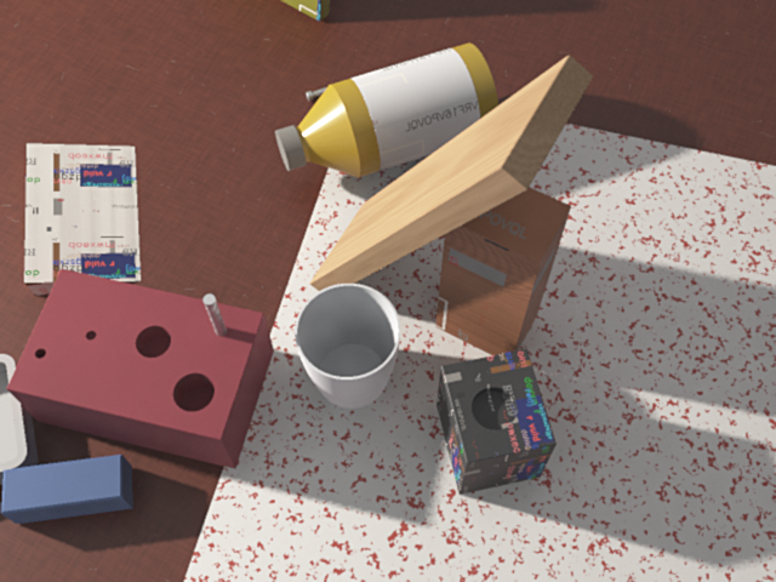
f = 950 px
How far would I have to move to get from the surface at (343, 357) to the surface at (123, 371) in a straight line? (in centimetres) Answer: 15
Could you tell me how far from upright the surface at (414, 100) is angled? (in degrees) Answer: 65
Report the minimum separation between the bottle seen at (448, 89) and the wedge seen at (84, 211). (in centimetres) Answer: 11
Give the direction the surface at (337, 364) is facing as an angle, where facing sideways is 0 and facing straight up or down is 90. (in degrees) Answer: 90
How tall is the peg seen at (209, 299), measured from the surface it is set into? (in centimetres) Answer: 4
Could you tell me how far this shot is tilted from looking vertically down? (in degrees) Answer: 27
